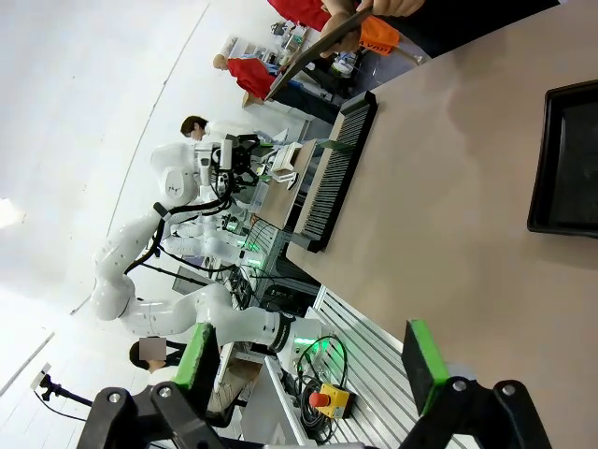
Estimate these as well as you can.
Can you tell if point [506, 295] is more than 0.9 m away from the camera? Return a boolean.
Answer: false
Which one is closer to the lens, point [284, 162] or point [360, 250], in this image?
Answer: point [360, 250]
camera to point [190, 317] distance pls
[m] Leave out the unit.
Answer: 0.94
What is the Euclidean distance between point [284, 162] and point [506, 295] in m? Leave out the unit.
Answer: 2.23
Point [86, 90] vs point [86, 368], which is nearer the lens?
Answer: point [86, 368]
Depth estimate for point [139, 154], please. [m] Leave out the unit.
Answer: 4.49
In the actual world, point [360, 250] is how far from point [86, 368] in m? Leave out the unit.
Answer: 3.76
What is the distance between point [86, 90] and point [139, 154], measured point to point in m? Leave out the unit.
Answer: 1.37
